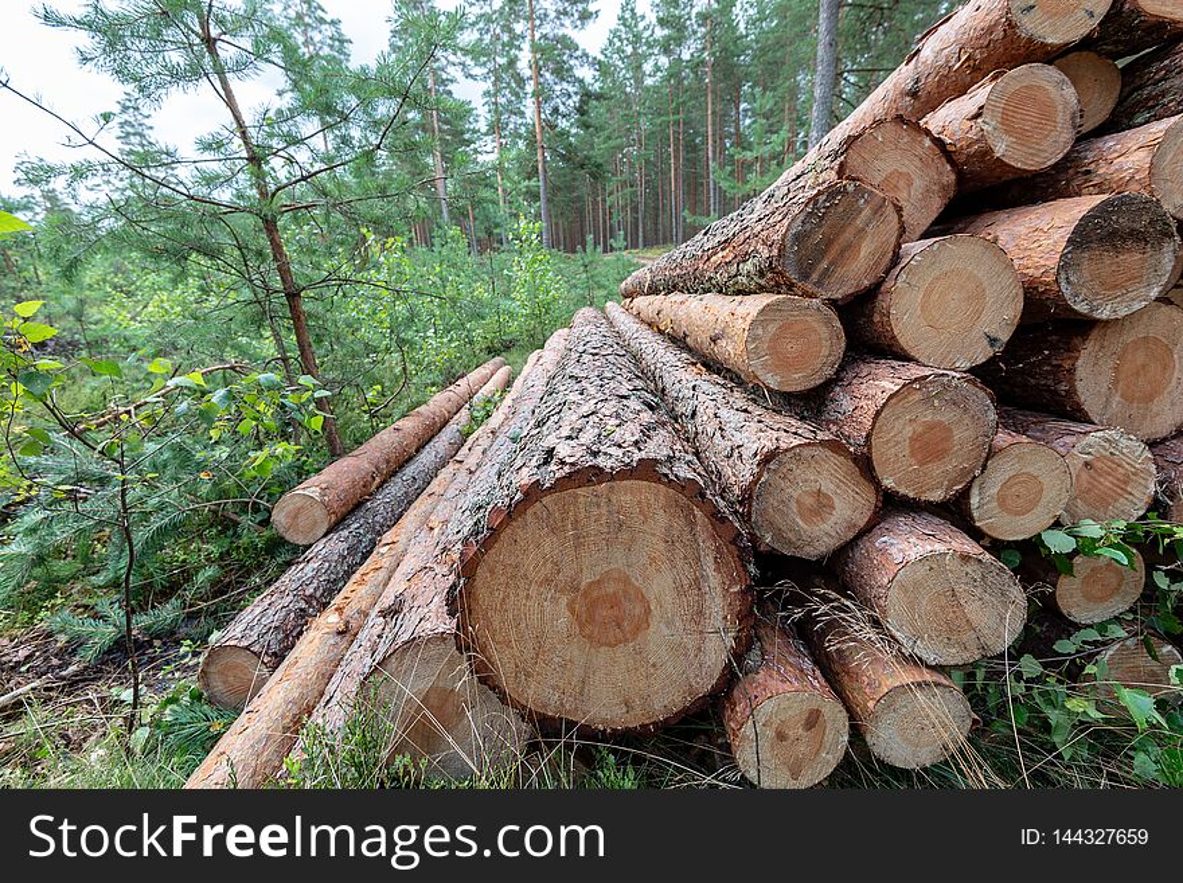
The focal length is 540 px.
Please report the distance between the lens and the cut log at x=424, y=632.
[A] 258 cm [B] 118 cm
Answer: B
